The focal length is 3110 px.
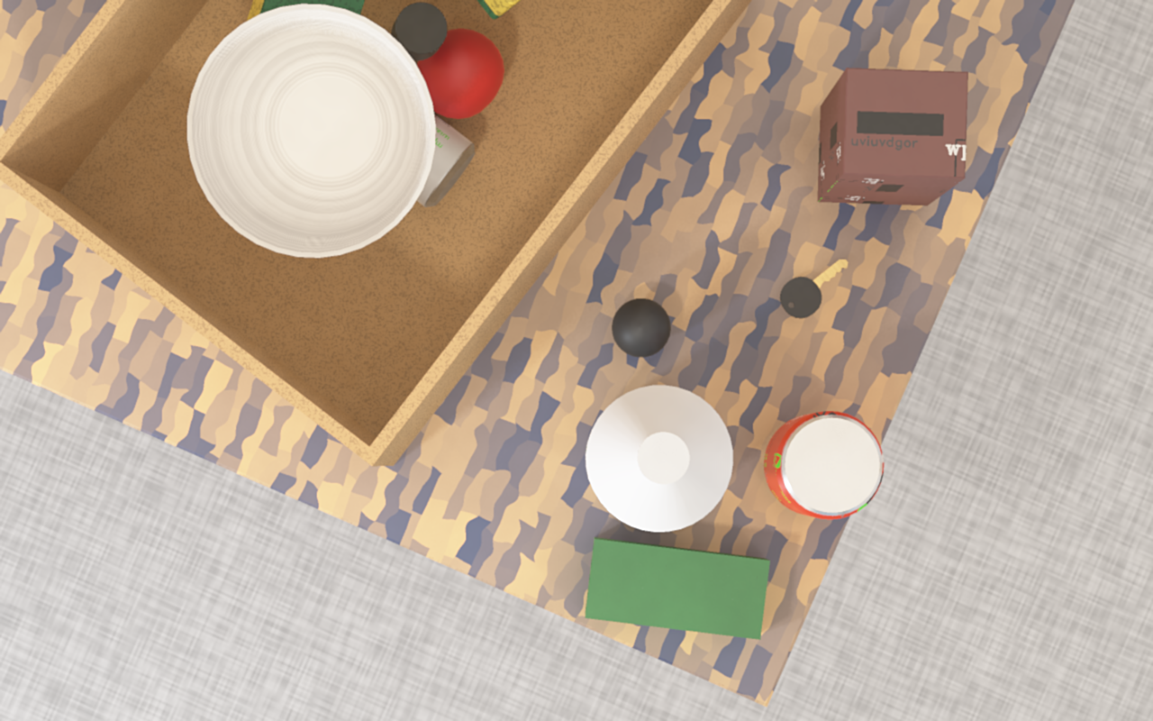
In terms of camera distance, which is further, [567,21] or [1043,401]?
[1043,401]

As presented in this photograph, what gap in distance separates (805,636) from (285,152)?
95.4 centimetres

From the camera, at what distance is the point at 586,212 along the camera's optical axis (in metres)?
2.081

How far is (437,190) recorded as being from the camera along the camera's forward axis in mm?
2053

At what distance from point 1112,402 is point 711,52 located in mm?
802

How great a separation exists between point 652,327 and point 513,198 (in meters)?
0.133

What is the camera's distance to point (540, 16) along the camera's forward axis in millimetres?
2104

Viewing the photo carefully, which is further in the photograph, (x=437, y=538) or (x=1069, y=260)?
(x=1069, y=260)

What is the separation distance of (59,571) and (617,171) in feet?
2.931

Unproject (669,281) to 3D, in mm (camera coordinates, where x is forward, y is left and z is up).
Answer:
(2101, -63, 53)

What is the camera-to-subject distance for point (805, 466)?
194.6 cm

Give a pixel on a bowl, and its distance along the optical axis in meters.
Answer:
(311, 131), 1.964 meters

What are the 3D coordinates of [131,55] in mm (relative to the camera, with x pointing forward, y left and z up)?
(2010, 287, 197)

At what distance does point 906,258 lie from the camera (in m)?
2.102

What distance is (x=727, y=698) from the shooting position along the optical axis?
2752 millimetres

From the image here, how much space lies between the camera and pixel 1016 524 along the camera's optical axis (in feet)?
9.046

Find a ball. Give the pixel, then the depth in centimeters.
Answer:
[640,327], 206.0 centimeters

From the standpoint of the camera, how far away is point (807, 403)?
6.886 feet

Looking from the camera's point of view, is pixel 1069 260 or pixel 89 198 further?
pixel 1069 260
